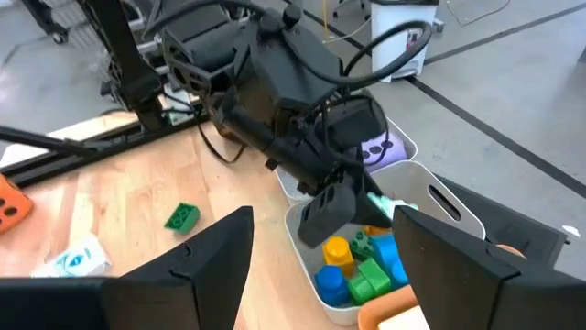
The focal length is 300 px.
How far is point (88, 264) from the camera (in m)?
0.42
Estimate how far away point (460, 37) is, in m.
2.50
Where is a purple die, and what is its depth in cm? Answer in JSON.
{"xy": [396, 155], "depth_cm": 40.4}
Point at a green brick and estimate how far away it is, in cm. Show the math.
Pixel: (184, 218)
Edges: (175, 231), (193, 206)
Apparent span = √((193 - 175)² + (231 - 206)²) = 31 px
True span ≈ 4.6 cm
Distance from the camera = focal length × true span / apparent span = 300 × 4.6 / 31 = 44.5 cm
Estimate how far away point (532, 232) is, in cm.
73.8
